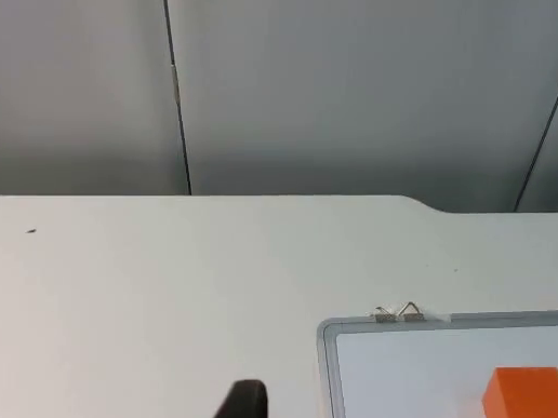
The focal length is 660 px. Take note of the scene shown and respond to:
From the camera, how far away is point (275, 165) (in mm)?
789

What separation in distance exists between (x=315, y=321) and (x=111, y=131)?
0.325 m

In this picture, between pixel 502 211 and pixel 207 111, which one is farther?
pixel 502 211

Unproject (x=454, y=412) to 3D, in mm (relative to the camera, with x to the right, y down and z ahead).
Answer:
(147, 170, 547)

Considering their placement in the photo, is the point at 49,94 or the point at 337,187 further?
the point at 337,187

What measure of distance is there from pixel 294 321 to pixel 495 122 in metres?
0.317

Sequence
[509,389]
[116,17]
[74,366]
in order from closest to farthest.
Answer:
[509,389] → [74,366] → [116,17]

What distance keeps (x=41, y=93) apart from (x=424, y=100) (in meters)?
0.408

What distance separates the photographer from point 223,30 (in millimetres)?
662

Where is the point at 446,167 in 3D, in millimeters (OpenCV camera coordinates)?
(196, -48, 777)

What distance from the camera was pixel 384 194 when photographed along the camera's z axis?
0.747 m

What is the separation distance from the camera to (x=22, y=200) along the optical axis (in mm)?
741

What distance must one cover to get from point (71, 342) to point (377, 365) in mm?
277

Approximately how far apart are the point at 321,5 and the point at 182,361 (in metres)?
0.355

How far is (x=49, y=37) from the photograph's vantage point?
2.216 feet

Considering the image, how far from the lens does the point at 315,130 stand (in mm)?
747

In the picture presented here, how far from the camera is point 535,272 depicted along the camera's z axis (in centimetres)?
66.6

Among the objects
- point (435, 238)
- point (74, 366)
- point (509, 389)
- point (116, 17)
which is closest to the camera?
point (509, 389)

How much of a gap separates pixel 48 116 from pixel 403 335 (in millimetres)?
452

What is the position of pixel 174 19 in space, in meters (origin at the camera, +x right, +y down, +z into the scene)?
(-0.100, -0.182, 0.656)

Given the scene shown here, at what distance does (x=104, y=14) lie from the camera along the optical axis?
0.655 meters

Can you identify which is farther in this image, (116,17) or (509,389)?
(116,17)

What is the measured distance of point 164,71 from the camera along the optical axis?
70.0 cm
